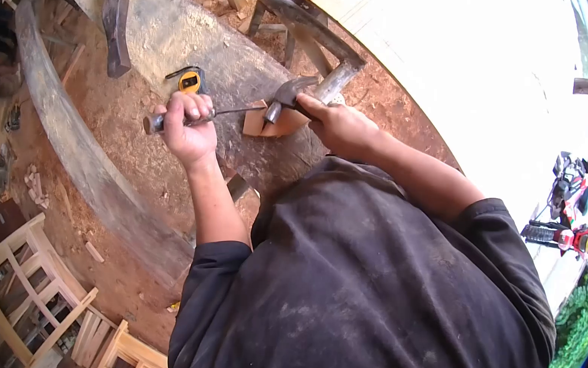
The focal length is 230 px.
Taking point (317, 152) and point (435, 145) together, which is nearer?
point (317, 152)

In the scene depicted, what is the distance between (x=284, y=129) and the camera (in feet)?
1.515

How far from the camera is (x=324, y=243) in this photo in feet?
0.901

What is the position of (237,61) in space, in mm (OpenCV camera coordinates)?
(-121, -261, 437)

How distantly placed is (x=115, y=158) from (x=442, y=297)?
1.764m

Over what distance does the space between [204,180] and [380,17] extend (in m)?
0.543

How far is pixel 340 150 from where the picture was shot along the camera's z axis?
1.202 ft

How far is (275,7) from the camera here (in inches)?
18.30

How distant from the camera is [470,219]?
9.96 inches

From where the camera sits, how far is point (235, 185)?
21.94 inches

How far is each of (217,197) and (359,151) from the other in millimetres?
240

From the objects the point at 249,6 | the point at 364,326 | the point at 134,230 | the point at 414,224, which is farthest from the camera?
the point at 249,6

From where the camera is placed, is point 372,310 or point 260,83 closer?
point 372,310

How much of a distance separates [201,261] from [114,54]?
522 mm

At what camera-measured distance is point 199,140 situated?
0.312m

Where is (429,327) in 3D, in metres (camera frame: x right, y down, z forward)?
(0.115, 0.122, 0.142)

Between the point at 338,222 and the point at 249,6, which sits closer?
the point at 338,222

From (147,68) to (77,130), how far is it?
0.323 meters

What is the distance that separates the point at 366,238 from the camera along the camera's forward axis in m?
0.258

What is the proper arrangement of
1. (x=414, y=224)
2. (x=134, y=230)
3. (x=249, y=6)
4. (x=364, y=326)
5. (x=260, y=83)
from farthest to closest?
(x=249, y=6) > (x=134, y=230) > (x=260, y=83) > (x=414, y=224) > (x=364, y=326)

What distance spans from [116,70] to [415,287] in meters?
0.683

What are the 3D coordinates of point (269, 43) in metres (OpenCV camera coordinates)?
(-0.133, -0.810, 1.161)

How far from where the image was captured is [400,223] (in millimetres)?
265
